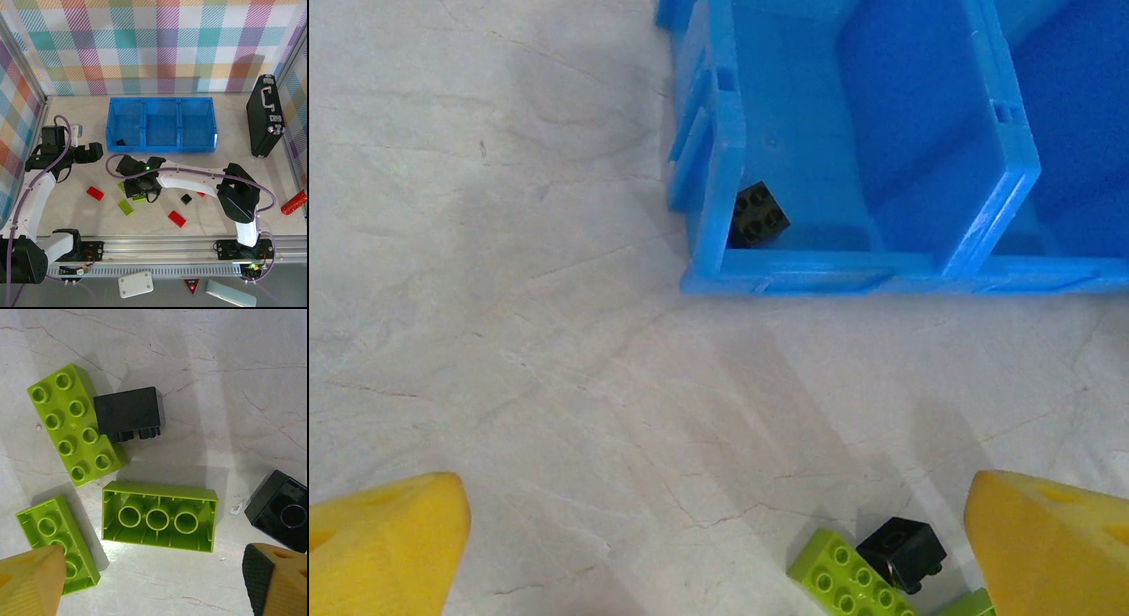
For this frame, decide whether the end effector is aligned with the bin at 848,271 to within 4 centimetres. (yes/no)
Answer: no
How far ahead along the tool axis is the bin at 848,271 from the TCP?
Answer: ~17.8 centimetres
